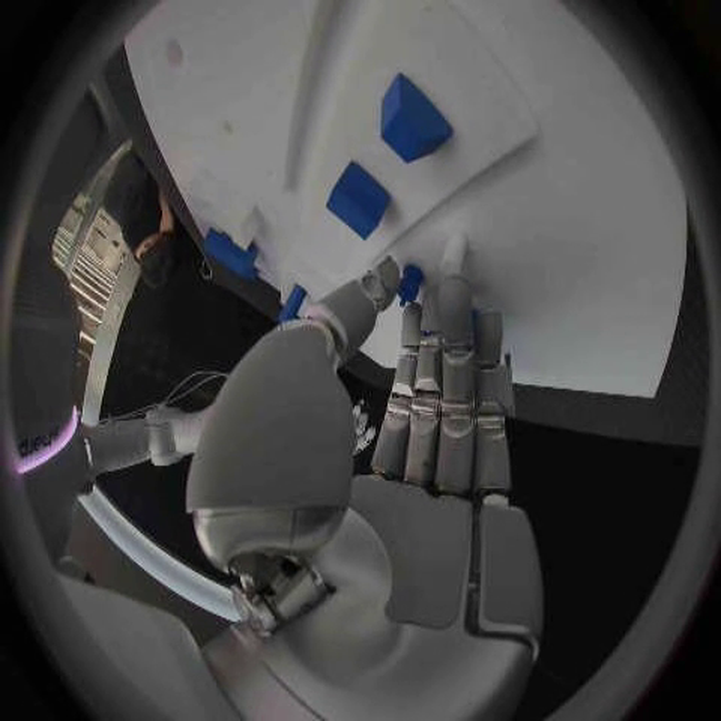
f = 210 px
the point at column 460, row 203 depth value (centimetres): 7
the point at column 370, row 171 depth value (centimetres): 7
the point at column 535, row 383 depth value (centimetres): 15
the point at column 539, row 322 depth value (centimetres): 9
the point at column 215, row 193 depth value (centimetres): 12
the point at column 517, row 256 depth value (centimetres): 7
